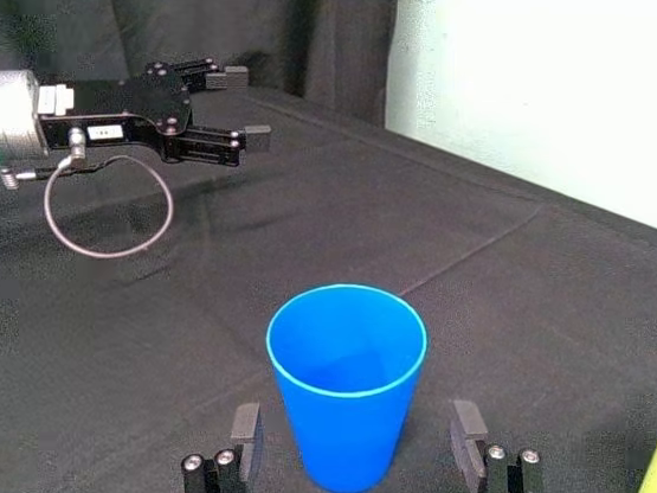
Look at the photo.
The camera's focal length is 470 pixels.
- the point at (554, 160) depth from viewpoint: 73.1 cm.
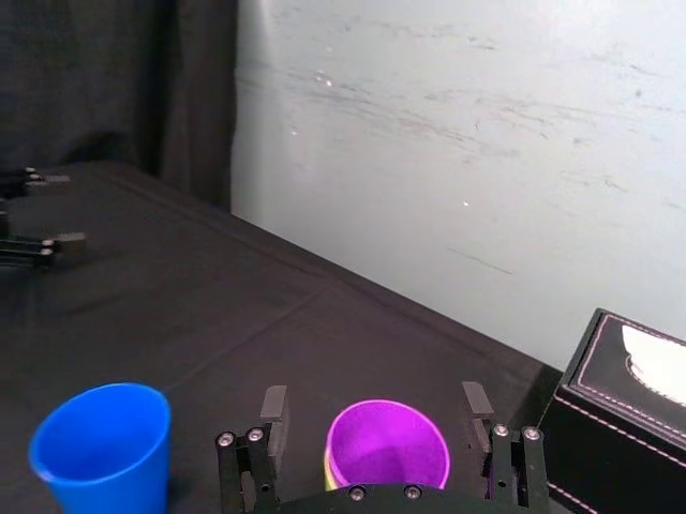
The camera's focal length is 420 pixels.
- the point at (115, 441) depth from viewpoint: 26.0 cm.
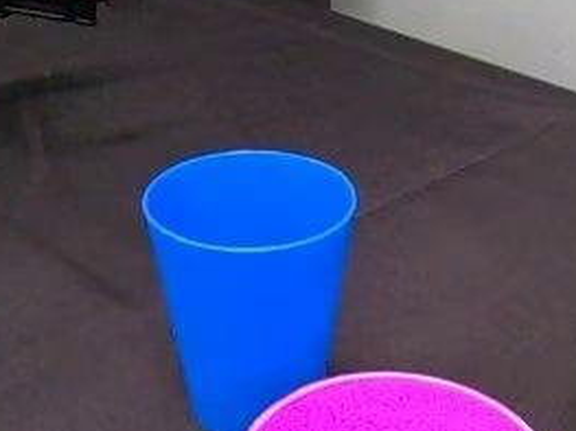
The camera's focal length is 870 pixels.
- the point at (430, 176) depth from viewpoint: 45.4 cm.
